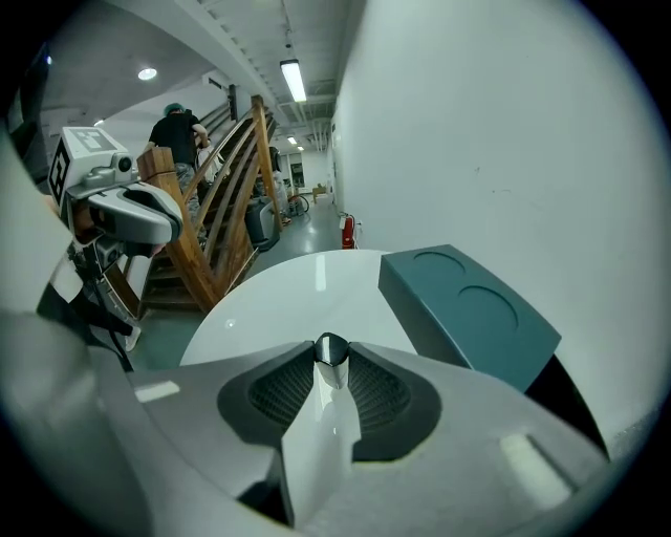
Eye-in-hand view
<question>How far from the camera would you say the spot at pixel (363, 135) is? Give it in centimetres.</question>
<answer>105.1 centimetres.</answer>
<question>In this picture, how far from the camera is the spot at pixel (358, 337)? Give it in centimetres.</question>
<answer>21.2 centimetres.</answer>
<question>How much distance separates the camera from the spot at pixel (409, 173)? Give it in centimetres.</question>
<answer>54.5 centimetres.</answer>
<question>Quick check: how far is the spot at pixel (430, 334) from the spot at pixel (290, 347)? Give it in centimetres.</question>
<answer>14.8 centimetres.</answer>
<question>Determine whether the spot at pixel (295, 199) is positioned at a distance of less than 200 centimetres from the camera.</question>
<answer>No.</answer>
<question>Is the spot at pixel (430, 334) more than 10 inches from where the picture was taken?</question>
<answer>No.</answer>
